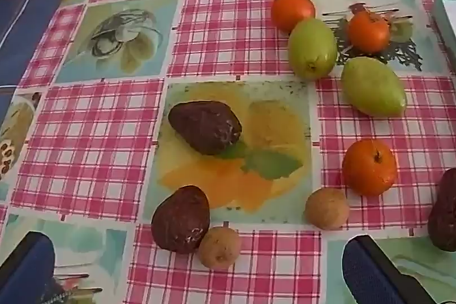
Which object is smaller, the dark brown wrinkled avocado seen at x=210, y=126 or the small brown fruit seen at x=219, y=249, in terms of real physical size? small brown fruit
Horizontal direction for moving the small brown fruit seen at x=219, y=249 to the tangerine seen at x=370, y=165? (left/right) right
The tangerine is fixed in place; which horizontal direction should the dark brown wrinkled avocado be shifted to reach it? right
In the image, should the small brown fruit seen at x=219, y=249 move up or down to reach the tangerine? up
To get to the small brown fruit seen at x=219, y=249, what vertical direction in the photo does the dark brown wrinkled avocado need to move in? down
